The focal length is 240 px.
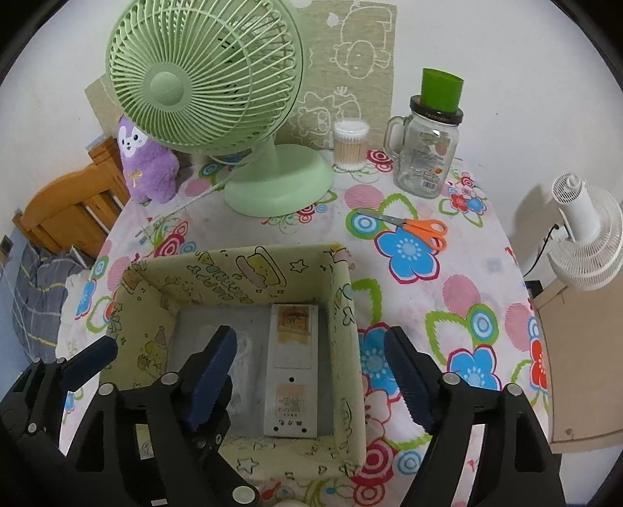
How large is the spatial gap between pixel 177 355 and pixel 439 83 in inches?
16.53

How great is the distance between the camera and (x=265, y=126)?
19.8 cm

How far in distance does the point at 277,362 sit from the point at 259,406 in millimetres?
45

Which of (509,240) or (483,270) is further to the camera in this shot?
(509,240)

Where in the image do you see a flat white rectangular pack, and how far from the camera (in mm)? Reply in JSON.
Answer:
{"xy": [294, 359], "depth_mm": 192}

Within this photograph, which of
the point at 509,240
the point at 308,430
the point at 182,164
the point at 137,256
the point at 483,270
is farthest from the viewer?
the point at 509,240

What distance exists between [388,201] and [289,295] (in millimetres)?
208

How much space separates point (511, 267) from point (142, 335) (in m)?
0.445

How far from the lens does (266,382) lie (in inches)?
7.18

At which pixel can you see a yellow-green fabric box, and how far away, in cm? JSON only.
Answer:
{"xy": [234, 254], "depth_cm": 17.2}

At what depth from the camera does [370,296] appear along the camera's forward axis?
249 mm

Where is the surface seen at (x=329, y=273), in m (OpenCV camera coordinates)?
(0.015, 0.005, 0.184)

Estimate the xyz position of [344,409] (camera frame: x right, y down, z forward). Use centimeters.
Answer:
(1.9, 8.0, 11.7)

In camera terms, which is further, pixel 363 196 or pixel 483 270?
pixel 363 196

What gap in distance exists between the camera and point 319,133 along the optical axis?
387 mm

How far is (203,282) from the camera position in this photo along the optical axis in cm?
19.5

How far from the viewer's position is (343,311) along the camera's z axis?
14.2 centimetres

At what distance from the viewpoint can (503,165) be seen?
1.257ft

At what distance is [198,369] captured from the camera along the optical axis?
7.8 cm
